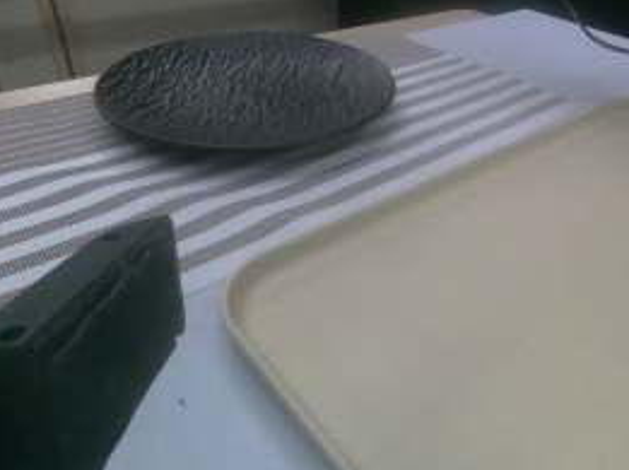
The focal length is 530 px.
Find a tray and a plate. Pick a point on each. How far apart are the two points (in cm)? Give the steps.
Tray: at (536, 275), depth ≈ 25.2 cm
Plate: at (244, 87), depth ≈ 40.2 cm
Difference in the image plane ≈ 21.6 cm
Depth difference = 40.2 - 25.2 = 15.0 cm
Distance = sqrt(difference in the image plane^2 + depth difference^2) = sqrt(21.6^2 + 15.0^2) = 26.3 cm
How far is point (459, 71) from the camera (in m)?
0.49
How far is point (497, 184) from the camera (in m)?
0.32
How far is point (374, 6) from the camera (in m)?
1.61
